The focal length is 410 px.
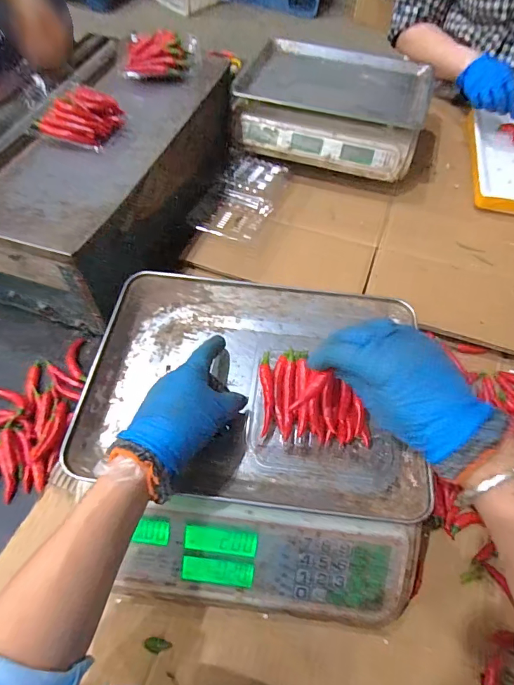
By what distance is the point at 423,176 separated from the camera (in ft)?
2.586

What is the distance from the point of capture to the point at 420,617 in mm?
411

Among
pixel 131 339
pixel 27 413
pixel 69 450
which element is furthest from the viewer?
pixel 27 413

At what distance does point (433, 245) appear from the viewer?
678mm

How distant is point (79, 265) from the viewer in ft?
1.517

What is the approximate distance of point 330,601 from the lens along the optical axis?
39.0 centimetres

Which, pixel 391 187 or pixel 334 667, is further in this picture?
pixel 391 187

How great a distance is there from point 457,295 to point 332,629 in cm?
47.7

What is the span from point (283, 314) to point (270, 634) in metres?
0.325

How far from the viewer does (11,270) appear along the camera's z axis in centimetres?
50.9

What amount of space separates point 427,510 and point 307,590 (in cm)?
13.9

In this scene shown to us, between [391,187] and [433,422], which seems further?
[391,187]

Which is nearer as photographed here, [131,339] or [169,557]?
[169,557]

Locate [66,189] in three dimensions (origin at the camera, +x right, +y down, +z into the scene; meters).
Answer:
(-0.237, -0.190, 0.513)

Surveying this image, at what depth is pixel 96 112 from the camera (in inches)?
21.78

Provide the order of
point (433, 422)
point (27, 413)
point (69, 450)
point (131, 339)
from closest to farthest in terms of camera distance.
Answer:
point (433, 422) → point (69, 450) → point (131, 339) → point (27, 413)

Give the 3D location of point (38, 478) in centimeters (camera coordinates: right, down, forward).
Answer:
(-25.2, 15.7, 47.9)

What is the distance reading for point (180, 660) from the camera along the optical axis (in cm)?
39.2

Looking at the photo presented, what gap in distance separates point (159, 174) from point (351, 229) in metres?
0.320

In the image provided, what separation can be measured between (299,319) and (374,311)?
85 millimetres

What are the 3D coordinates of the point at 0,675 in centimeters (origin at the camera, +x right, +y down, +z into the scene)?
(-15.2, 19.7, 24.4)

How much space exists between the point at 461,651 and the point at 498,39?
100.8cm

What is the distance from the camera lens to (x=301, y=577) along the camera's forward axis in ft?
1.279
